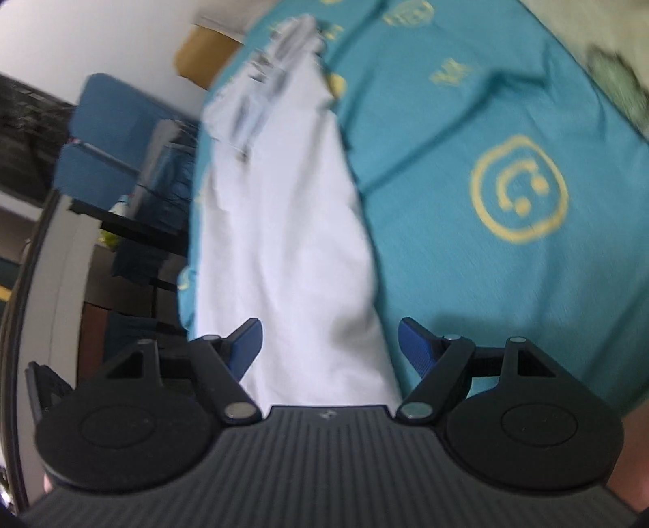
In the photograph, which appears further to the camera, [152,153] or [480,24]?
[152,153]

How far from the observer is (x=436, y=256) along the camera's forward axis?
0.197 meters

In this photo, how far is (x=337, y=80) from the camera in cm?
34.1

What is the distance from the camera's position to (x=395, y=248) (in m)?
0.220

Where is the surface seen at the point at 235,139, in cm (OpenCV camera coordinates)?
(-15.2, -18.0, 44.5)

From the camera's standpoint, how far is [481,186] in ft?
0.616

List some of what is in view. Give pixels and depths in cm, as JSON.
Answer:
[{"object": "teal woven cotton-like sheet", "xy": [467, 134], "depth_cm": 20.6}]

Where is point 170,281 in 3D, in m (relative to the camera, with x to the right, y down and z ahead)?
(-0.863, 0.161, 1.481)

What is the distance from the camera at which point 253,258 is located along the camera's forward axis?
0.311 meters

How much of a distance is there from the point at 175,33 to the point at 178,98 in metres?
0.323

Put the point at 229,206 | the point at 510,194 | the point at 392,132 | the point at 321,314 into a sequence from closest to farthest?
1. the point at 510,194
2. the point at 321,314
3. the point at 392,132
4. the point at 229,206

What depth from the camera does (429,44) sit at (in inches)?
11.04

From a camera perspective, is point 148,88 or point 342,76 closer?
point 342,76

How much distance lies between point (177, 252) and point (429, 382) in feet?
3.341

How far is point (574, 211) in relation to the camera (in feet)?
0.464

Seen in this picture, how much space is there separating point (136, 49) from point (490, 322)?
1425mm

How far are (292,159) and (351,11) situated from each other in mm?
353

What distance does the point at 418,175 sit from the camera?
0.741 ft
